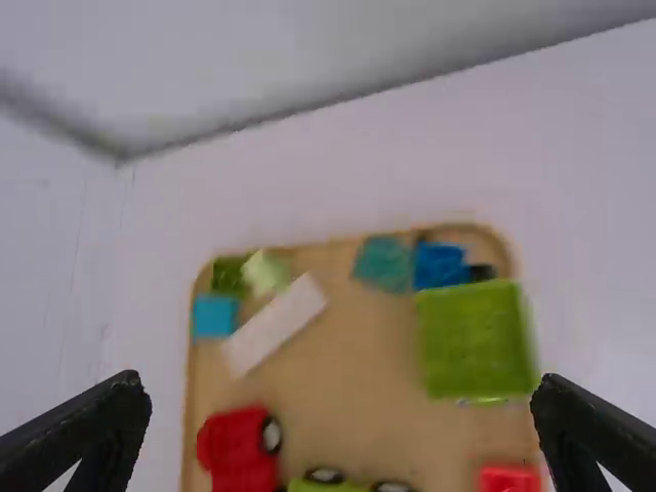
The range offset of the point at [415, 126] beyond the point at [486, 405] is 0.067m.
By my estimate, the point at [604, 259] is 0.253m from the camera.
Comparing how far the point at [441, 409] and the point at [218, 66] are from the camera, the nearer is the point at [441, 409].
The camera depth at the point at [489, 262] is 0.276m.
